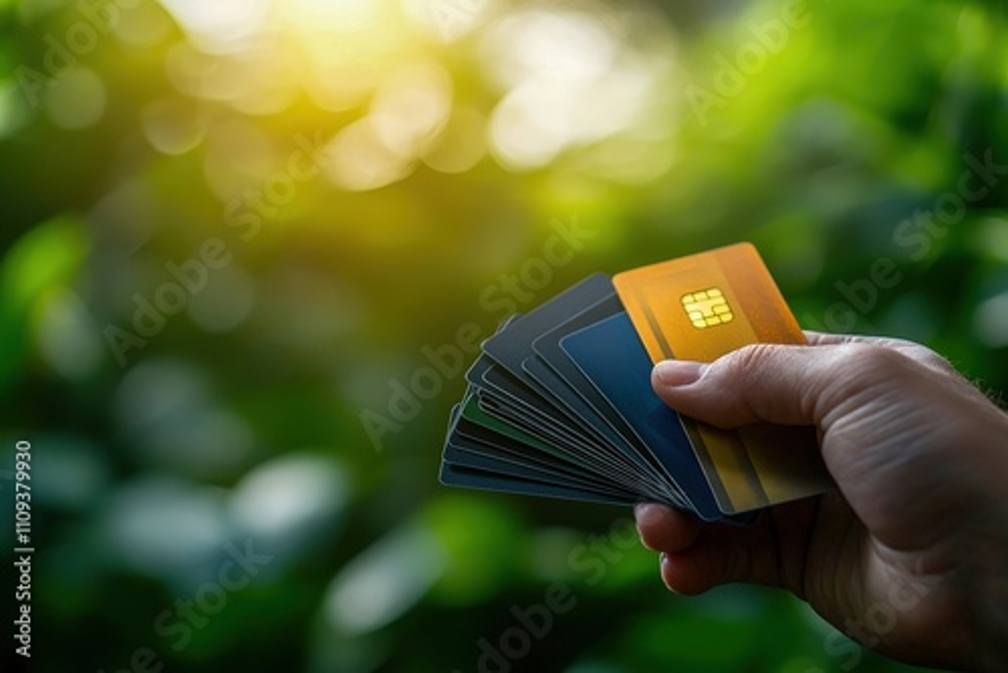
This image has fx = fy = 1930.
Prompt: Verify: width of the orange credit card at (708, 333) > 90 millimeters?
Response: No.

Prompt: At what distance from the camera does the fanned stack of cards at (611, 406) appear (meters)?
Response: 0.607

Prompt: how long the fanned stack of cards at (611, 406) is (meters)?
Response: 0.116

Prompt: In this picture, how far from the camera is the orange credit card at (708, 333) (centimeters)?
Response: 62.9

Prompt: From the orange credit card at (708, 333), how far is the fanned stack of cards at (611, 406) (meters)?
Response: 0.046

